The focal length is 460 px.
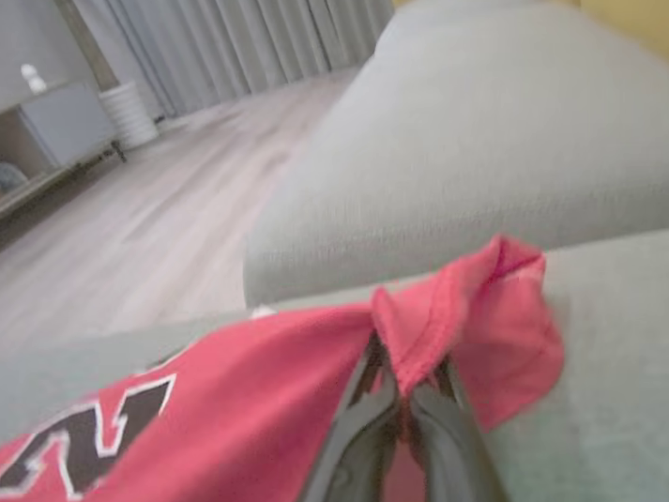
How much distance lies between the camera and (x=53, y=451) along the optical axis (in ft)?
0.593

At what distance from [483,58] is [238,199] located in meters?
1.129

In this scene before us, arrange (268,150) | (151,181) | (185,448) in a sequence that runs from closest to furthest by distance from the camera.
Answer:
(185,448), (268,150), (151,181)

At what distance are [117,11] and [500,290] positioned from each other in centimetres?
405.9

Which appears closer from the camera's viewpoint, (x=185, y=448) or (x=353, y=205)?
(x=185, y=448)

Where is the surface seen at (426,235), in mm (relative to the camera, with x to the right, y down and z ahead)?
(88, -15, 440)

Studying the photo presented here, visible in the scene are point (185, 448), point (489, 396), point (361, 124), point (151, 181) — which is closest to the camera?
point (185, 448)

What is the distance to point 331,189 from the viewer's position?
1.730 ft

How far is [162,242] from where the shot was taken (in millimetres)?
1616

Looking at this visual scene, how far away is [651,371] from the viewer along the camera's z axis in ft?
0.554

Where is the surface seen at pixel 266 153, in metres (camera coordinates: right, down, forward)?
(-0.293, -0.423, 2.148)

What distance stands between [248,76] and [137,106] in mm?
849

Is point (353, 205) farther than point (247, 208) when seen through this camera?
No

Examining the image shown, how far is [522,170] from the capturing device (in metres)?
0.429

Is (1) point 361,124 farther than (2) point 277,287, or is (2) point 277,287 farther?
(1) point 361,124

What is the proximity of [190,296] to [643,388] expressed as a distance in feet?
3.853

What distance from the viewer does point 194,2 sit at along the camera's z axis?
11.255 feet

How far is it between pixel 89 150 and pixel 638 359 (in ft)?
9.657

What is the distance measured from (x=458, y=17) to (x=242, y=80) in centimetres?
254.3

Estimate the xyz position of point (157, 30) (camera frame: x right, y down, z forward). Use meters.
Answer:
(-1.225, -1.536, 3.578)

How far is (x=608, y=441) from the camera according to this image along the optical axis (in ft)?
0.491

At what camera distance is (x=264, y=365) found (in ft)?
0.476

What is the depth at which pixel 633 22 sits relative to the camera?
2.633 ft
